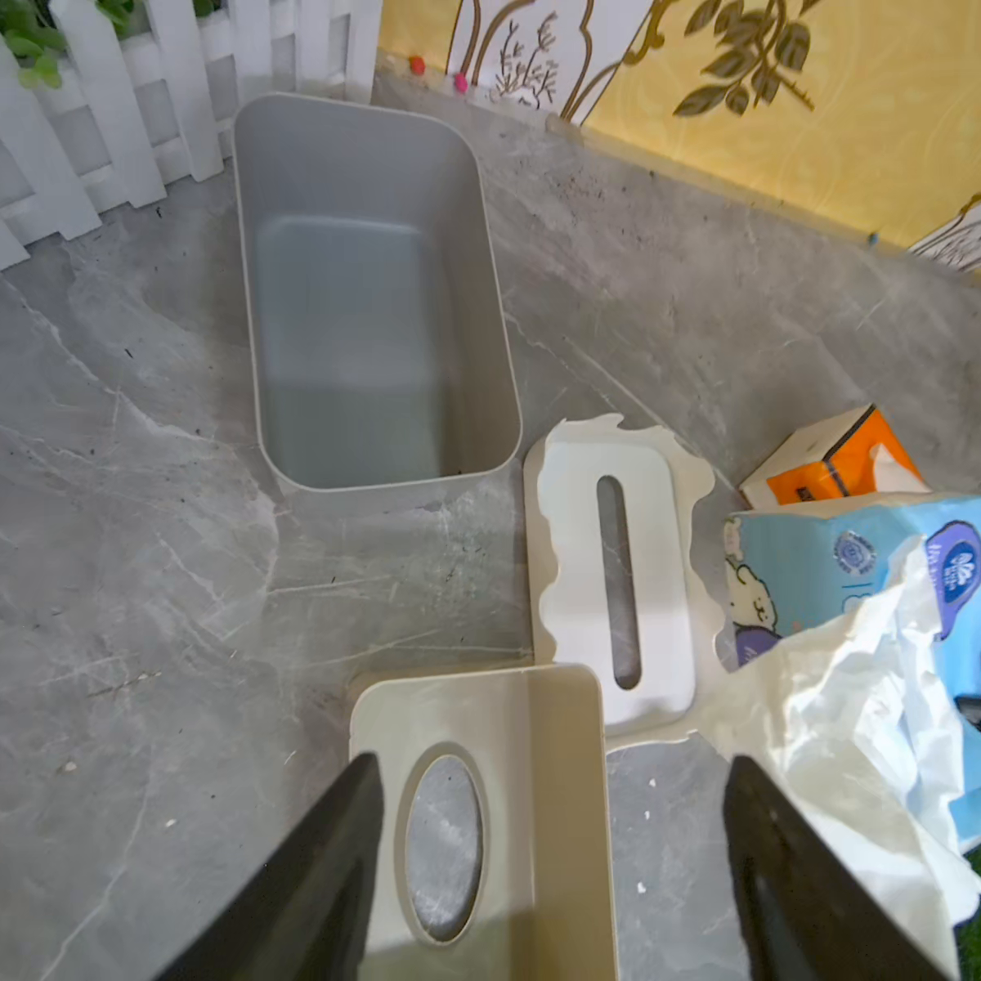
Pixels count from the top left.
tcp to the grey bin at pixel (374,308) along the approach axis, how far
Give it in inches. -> approximately 11.8 in
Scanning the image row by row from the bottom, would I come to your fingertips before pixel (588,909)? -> no
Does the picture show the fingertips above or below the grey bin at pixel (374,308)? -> below
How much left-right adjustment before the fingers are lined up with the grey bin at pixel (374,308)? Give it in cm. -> 11.0 cm left
